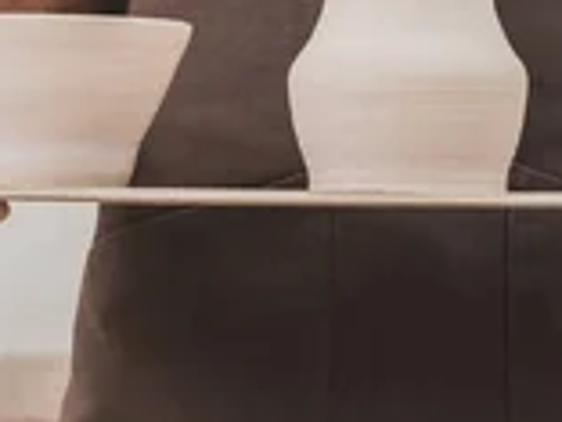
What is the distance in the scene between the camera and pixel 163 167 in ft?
4.71

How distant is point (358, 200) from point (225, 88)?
0.35 meters

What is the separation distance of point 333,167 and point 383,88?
0.06 meters

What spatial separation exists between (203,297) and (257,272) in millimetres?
37

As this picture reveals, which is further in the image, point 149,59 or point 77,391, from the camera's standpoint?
point 77,391

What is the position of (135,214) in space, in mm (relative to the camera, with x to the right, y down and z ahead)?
(-91, 2, 1423)

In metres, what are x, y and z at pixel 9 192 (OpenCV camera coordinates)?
(-0.13, -0.01, 1.13)

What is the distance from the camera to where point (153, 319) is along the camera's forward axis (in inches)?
56.0

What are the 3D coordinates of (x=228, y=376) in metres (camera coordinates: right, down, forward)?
(-0.03, 0.10, 1.42)

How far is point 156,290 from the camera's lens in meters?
1.42

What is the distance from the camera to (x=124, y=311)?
1.43 m

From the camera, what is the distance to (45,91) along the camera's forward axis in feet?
3.90

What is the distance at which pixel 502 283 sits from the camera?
1.43 metres

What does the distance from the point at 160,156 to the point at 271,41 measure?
0.34ft

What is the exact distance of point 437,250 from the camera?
55.9 inches

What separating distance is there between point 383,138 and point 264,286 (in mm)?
262

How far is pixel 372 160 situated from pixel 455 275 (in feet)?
0.84

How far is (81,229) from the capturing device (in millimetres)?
2000

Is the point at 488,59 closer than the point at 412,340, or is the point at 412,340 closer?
the point at 488,59

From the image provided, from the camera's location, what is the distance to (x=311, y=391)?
55.8 inches
